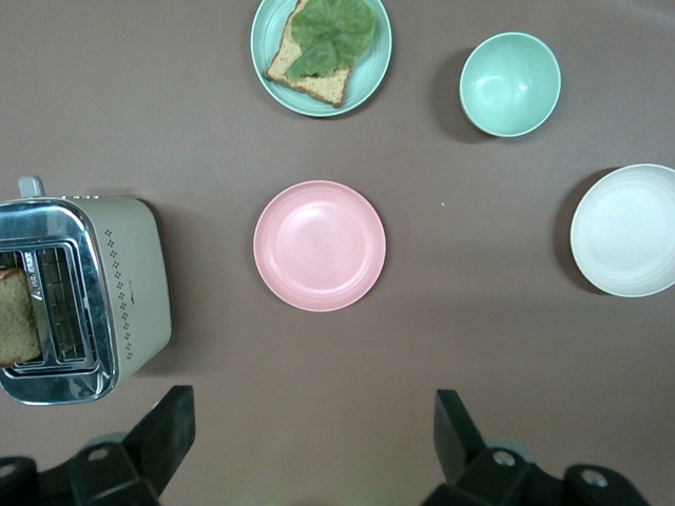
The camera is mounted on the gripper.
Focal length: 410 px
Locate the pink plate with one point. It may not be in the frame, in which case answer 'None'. (320, 246)
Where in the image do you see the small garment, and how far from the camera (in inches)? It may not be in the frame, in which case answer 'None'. None
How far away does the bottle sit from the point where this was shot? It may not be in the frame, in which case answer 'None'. None
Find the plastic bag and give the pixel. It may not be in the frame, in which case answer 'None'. None
